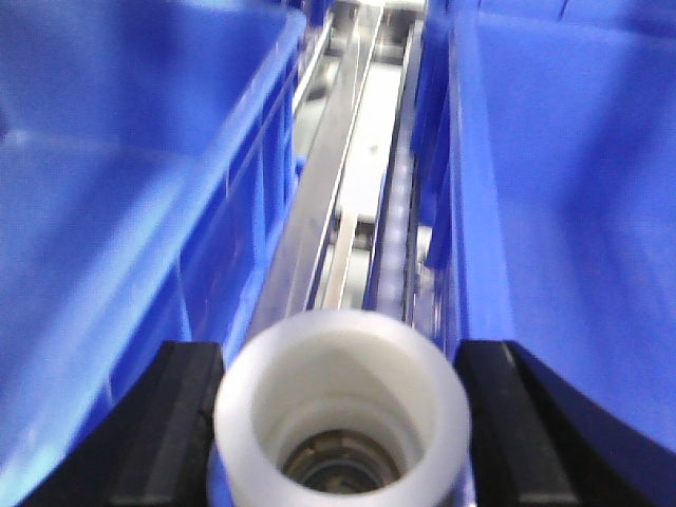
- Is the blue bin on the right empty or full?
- It looks empty
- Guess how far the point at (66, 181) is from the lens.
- 49.0 cm.
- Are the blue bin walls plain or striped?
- Plain
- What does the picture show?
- A white round gripper tip with a hole in its front is held over the gap between two blue bins, with metal rails visible between them.
